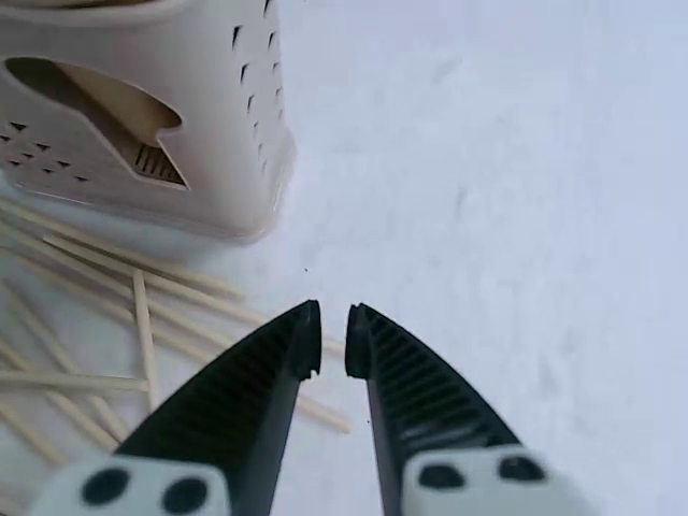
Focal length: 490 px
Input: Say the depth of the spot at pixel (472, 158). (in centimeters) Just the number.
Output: 27.6
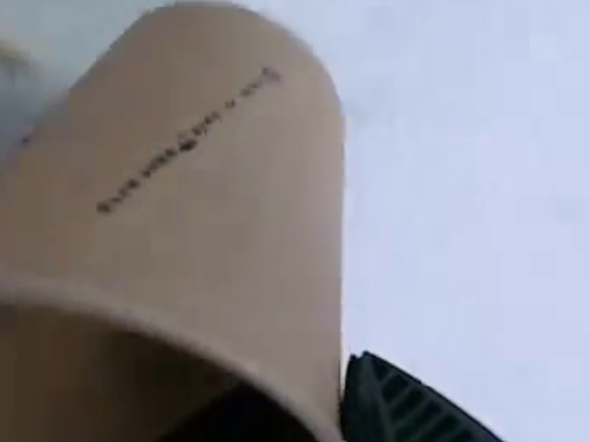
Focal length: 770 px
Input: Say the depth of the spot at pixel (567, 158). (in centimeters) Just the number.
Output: 24.8
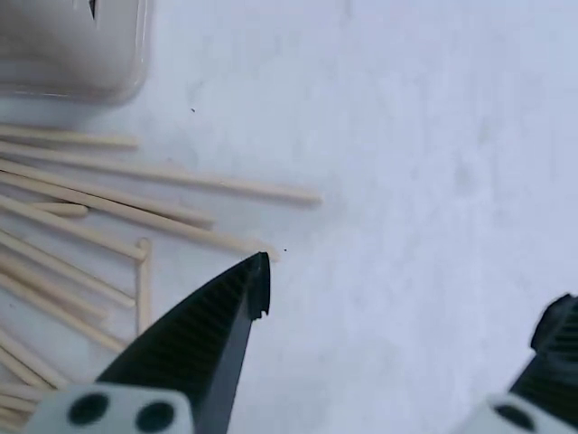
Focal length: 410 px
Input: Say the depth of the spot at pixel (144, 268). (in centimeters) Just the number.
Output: 19.6
